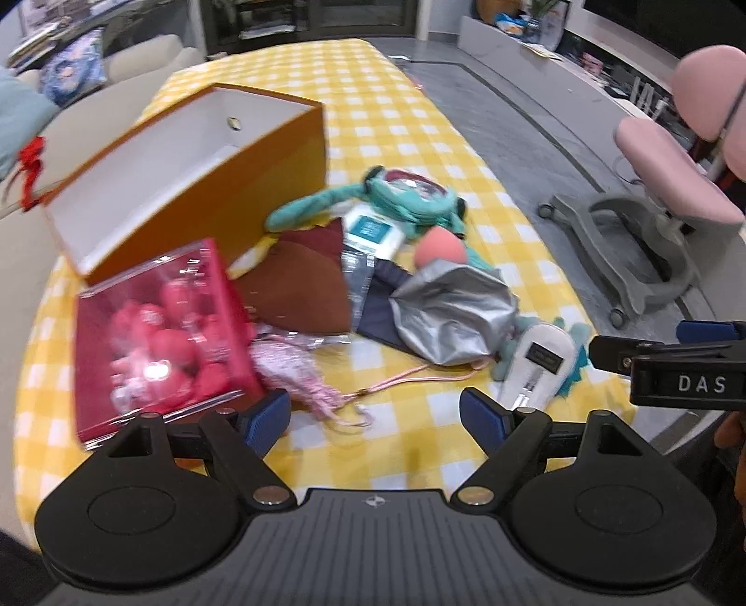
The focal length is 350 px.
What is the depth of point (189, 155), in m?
0.422
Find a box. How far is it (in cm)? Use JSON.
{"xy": [210, 140], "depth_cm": 43.7}
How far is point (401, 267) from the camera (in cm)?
32.3
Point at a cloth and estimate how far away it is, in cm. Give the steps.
Pixel: (454, 312)
Endpoints: (390, 303), (513, 325)
Span in the image = √((513 − 390)² + (325 − 303)²) = 125 px
Actual span ≈ 10.6 cm
Depth = focal length × actual span / span in the image = 350 × 10.6 / 125 = 29.7 cm
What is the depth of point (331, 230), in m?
0.354
